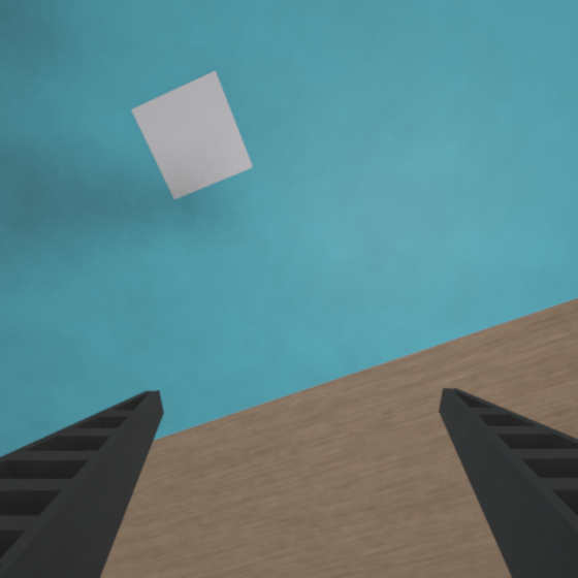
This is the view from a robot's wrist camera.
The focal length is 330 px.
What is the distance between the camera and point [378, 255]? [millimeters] 306 mm
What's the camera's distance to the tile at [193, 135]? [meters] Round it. 0.27 m
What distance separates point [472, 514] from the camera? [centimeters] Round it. 131 cm
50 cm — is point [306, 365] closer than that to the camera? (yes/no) yes
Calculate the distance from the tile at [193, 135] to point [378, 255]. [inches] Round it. 8 in
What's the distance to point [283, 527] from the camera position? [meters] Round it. 1.36 m
